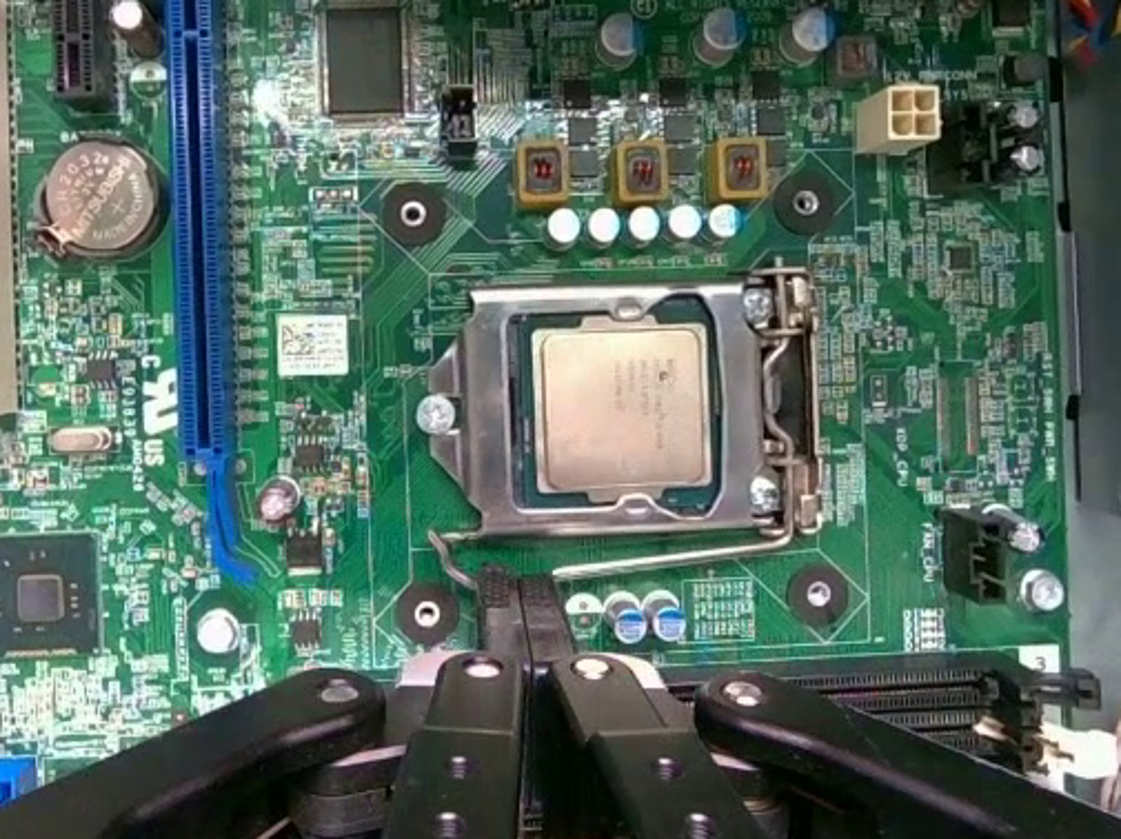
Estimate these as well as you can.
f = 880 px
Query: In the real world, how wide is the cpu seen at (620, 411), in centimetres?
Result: around 3.2 centimetres
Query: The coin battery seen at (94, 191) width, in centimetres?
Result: around 2.3 centimetres
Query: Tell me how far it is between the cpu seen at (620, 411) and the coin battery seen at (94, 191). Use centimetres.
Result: around 10.3 centimetres
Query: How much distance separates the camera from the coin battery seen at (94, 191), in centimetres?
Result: around 15.8 centimetres
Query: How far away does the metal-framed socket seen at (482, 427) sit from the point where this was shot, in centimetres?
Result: around 16.4 centimetres
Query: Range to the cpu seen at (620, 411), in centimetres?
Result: around 16.2 centimetres
